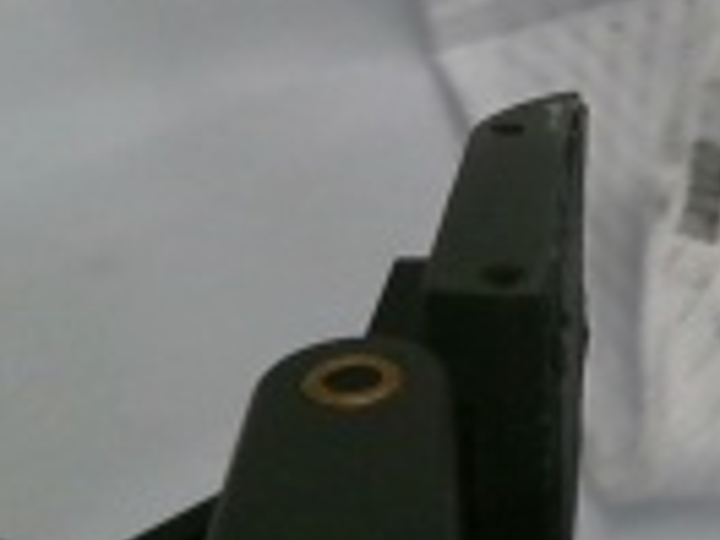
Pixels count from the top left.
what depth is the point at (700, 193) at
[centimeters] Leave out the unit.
16.2

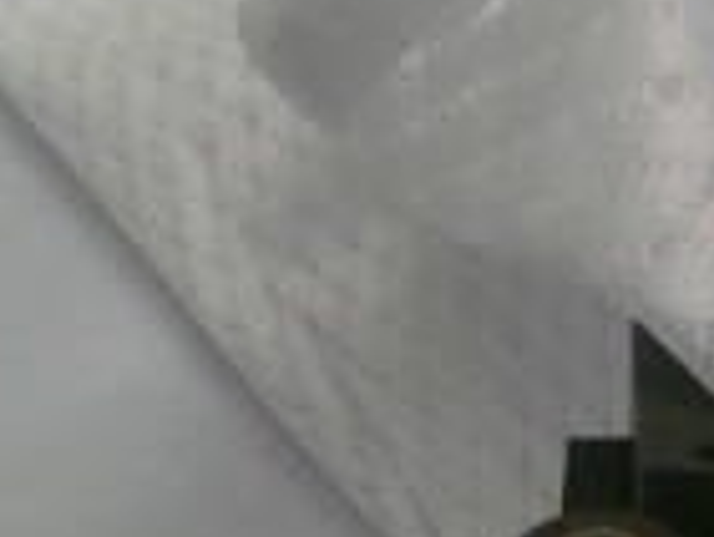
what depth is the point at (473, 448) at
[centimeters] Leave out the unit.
13.9

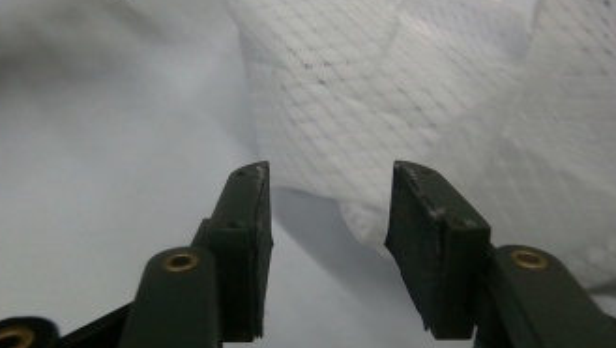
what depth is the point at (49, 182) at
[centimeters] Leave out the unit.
22.6

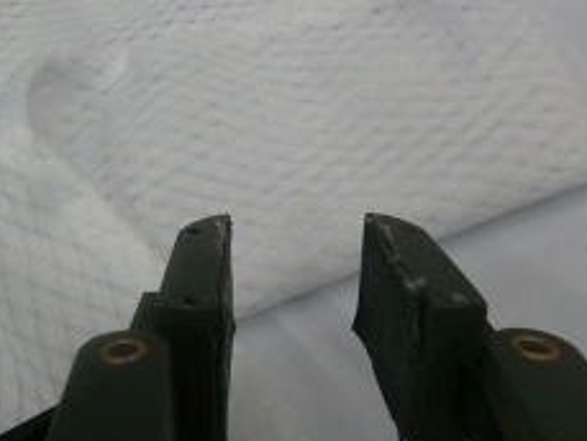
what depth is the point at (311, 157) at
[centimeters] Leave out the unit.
16.4

